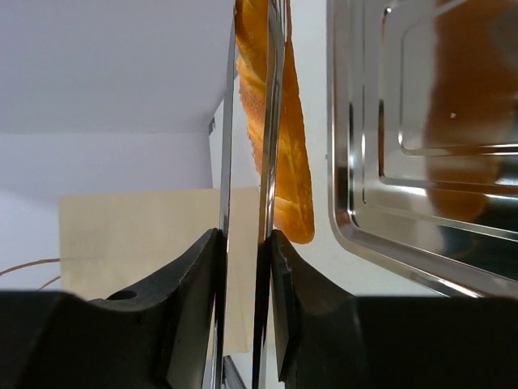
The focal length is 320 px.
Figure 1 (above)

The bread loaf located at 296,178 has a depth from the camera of 15.2 centimeters.
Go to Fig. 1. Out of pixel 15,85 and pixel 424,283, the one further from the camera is pixel 15,85.
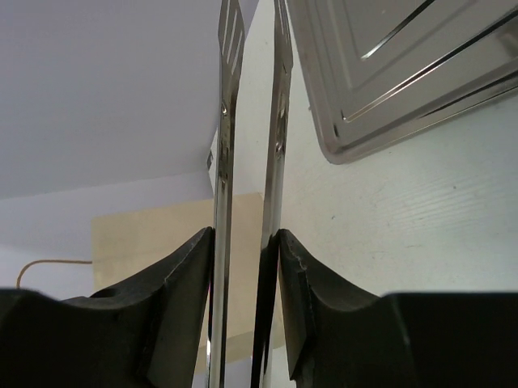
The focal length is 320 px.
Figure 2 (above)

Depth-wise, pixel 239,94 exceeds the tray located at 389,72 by 37.8 centimeters.
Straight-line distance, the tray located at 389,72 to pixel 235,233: 36.1 centimeters.
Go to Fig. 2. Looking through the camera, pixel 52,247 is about 94.3 centimeters away.
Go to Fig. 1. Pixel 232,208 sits 53.8 centimeters from the camera.
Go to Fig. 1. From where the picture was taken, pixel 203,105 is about 81.3 centimeters away.
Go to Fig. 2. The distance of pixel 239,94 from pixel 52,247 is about 74.9 centimeters.
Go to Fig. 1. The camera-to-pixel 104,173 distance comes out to 96.0 centimeters.
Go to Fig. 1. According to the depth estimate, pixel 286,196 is 15.3 centimeters from the camera.
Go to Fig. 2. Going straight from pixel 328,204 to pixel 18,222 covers 97.3 centimeters.
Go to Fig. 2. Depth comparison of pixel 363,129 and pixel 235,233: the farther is pixel 235,233.
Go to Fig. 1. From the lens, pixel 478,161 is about 17.3 centimeters away.
